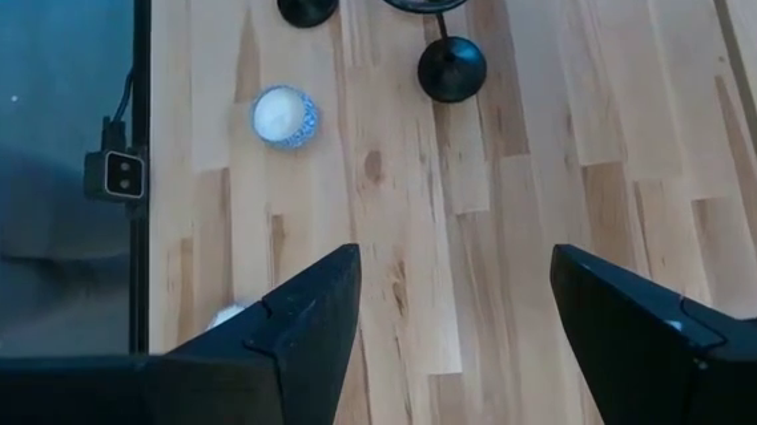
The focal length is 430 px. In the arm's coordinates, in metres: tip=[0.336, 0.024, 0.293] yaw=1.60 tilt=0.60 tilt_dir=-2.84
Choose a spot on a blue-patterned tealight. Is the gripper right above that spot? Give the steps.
Blue-patterned tealight: at (284, 114)
Where the gripper would land: (493, 275)
Offset right in the image ~ -0.199 m
Offset up in the image ~ 0.155 m
Image right, in the arm's axes = (cos(yaw), sin(yaw)) = (cos(1.60), sin(1.60)) = (-0.029, 1.000)
Image up, in the arm's axes = (-sin(yaw), cos(yaw)) = (-1.000, -0.029)
Move = offset right * image right + offset up * image up = -0.199 * (-0.029, 1.000) + 0.155 * (-1.000, -0.029) = (-0.149, -0.203) m
Goal = tip + move = (0.336, 0.024) + (-0.149, -0.203) = (0.187, -0.179) m
Distance to move = sqrt((-0.149)**2 + (-0.203)**2) = 0.252 m
Lined up (within 0.02 m)? 0.252 >= 0.02, so no
